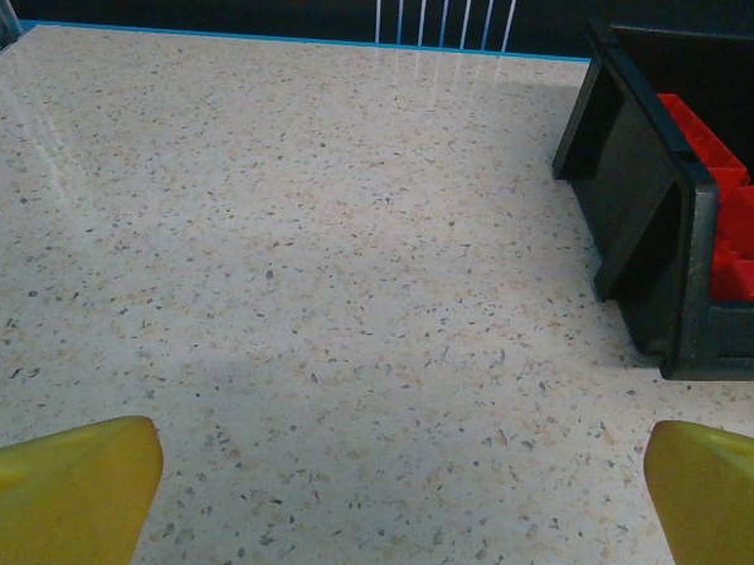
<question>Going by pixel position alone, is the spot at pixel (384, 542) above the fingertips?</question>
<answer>No.</answer>
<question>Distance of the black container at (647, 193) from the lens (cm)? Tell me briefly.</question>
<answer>19.2 centimetres or so.</answer>
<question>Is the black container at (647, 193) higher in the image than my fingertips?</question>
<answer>Yes.</answer>
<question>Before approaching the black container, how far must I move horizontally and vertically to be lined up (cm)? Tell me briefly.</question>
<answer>9.6 centimetres right and 1.2 centimetres up.</answer>
